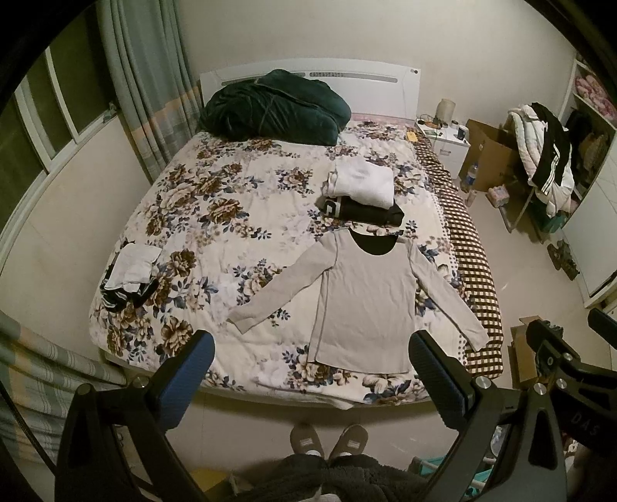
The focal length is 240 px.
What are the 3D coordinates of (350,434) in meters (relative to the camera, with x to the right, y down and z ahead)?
(0.182, 0.700, 0.751)

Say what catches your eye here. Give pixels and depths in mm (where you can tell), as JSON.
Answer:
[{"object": "window", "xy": [50, 128]}, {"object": "dark green blanket", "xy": [273, 108], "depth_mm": 1074}, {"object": "long-sleeved beige shirt", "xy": [366, 304], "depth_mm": 657}, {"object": "bed", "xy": [239, 216], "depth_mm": 877}]

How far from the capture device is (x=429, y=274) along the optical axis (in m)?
0.684

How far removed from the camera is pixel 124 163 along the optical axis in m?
0.982

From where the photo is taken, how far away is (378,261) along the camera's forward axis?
0.731m

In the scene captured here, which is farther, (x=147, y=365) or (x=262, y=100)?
(x=262, y=100)

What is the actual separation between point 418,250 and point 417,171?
0.517 m

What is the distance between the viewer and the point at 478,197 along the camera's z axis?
151.9cm

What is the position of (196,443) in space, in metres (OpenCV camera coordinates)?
(-0.498, 0.833, 0.745)

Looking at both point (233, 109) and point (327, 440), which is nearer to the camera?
point (327, 440)

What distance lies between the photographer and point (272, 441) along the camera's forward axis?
2.528 ft

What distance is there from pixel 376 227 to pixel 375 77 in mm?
1239

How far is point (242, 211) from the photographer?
0.890 m

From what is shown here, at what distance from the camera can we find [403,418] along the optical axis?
77.8cm

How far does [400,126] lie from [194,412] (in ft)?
6.807

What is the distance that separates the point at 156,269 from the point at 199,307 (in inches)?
10.32

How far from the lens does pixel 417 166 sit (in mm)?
1030
